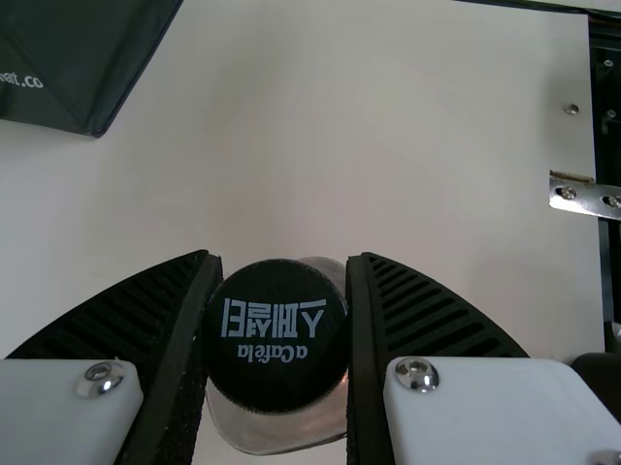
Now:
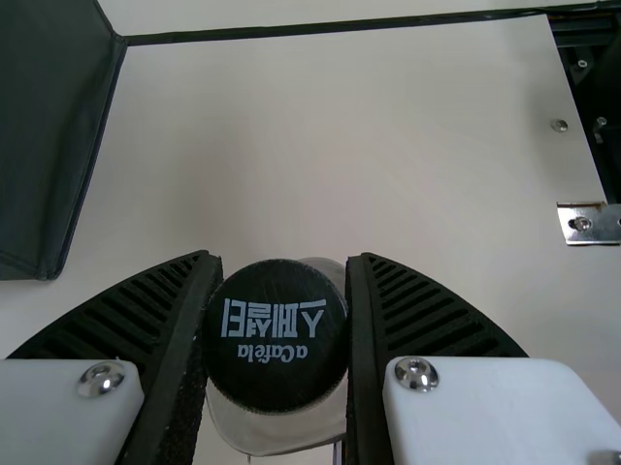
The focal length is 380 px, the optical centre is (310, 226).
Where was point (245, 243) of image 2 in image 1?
[266, 145]
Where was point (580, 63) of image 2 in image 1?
[606, 62]
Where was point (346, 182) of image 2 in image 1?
[366, 115]
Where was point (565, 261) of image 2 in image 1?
[543, 218]
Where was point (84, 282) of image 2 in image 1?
[121, 147]
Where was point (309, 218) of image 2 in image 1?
[326, 137]
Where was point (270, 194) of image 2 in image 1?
[297, 111]
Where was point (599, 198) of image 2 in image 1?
[589, 175]
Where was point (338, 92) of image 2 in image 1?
[378, 42]
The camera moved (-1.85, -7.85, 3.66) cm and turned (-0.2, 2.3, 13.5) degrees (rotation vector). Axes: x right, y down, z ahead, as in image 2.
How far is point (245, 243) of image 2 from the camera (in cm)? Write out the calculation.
In image 1: (266, 145)
Lens distortion: small
Without the rotation = (266, 145) rotated by (0.2, -2.3, -13.5) degrees = (233, 157)
Shift in y = 157 - 243 = -86 px
Pixels from centre = 157 - 226 = -69 px
Depth = (focal length × move down - pixels from centre × move ahead) / shift = (380 × (-7.85) - (-69) × 3.66) / (-86) = (-2983 - (-252.54)) / (-86) = -2730.46 / (-86) = 31.7 cm
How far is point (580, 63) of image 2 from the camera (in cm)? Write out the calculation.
In image 1: (606, 62)
Lens distortion: small
Without the rotation = (606, 62) rotated by (0.2, -2.3, -13.5) degrees = (538, 4)
Shift in y = 4 - 63 = -59 px
Pixels from centre = 4 - 226 = -222 px
Depth = (focal length × move down - pixels from centre × move ahead) / shift = (380 × (-7.85) - (-222) × 3.66) / (-59) = (-2983 - (-812.52)) / (-59) = -2170.48 / (-59) = 36.8 cm
